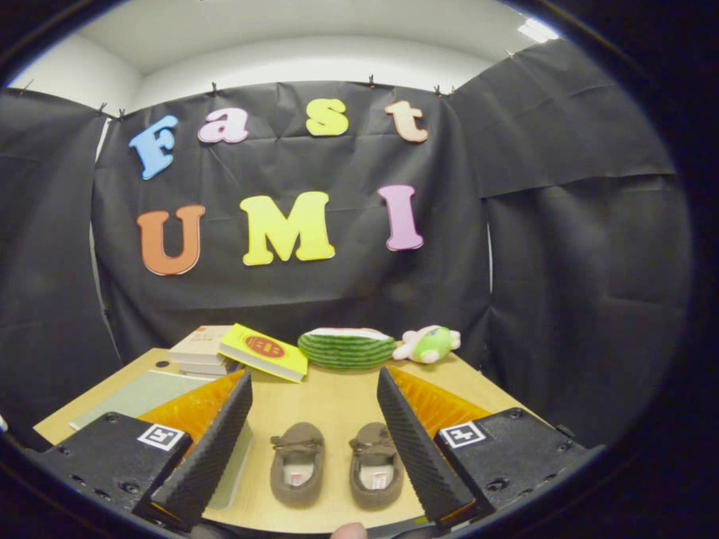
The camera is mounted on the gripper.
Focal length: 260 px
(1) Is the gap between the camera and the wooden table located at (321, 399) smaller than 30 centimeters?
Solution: no
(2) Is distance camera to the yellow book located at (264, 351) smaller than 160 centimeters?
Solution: yes
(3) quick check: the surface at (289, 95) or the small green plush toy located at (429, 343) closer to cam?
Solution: the small green plush toy located at (429, 343)
